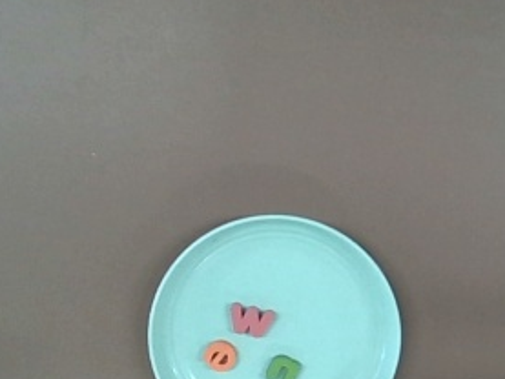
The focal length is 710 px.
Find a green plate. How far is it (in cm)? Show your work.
Pixel: (274, 336)
Opposite edges: (146, 337), (401, 337)
Size in pixels = 401 - 146 = 255 px
Physical size: about 20.2 cm
Distance from the camera = focal length * physical size / size in pixels = 710 * 20.2 / 255 = 56.2 cm
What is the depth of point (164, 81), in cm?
54.4
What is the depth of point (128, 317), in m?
0.577
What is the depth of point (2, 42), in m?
0.537
